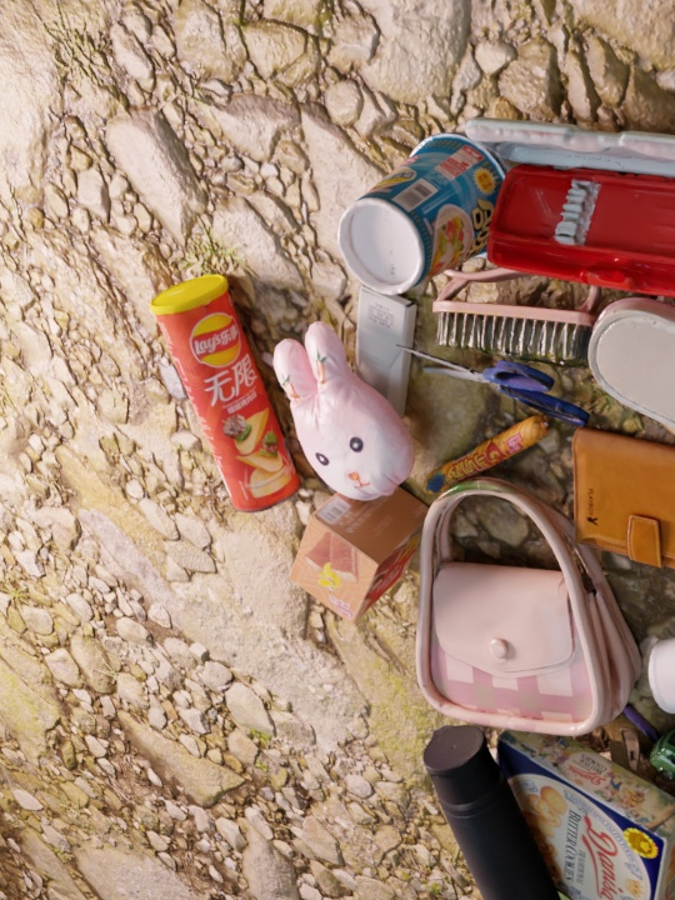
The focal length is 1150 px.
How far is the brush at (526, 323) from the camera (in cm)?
85.6
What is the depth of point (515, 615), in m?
0.958
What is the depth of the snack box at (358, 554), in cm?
105.2
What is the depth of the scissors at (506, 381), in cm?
89.4
